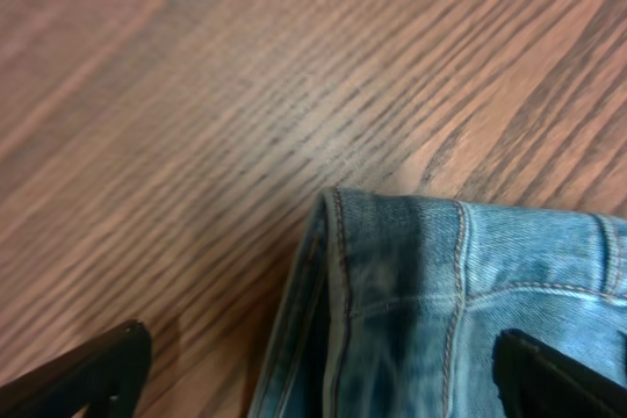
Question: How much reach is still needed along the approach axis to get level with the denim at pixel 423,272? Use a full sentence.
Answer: The approach depth from the fingertips to the denim at pixel 423,272 is about 2.0 cm.

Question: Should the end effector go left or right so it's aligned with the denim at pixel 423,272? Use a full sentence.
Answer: With the gripper as reference, the denim at pixel 423,272 sits to the right.

